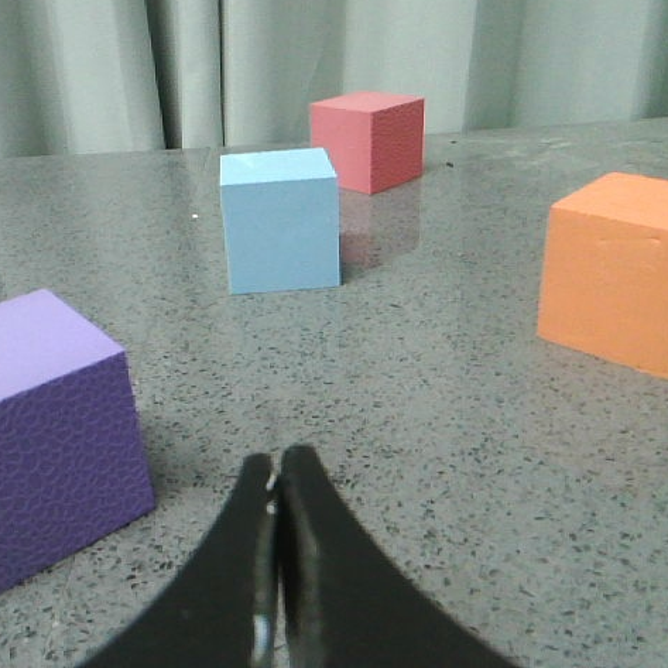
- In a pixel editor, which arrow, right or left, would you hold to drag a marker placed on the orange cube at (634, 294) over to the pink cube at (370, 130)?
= left
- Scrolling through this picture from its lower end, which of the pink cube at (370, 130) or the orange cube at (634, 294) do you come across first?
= the orange cube
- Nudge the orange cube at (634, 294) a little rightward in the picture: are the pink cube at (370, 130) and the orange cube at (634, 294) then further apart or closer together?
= further apart
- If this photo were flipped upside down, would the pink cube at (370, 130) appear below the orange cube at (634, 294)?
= yes
